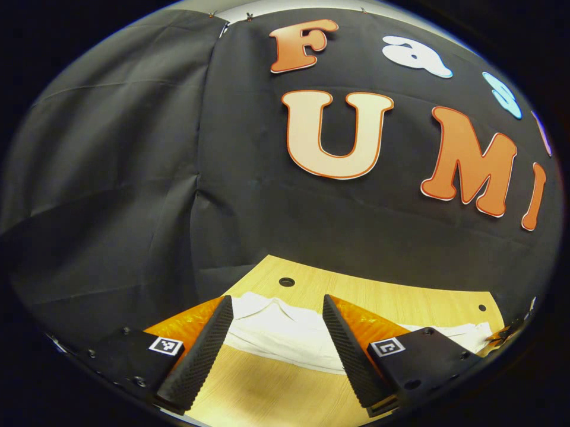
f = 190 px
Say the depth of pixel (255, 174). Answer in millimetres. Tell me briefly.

The camera sees pixel (255, 174) at a depth of 663 mm.

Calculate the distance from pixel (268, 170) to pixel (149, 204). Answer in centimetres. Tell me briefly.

The vector from pixel (268, 170) to pixel (149, 204) has a length of 44.2 cm.

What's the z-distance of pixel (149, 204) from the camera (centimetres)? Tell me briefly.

Seen from the camera, pixel (149, 204) lies at a depth of 53.0 cm.

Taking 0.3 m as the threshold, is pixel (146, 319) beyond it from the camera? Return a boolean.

true

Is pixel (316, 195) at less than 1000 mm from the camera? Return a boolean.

true

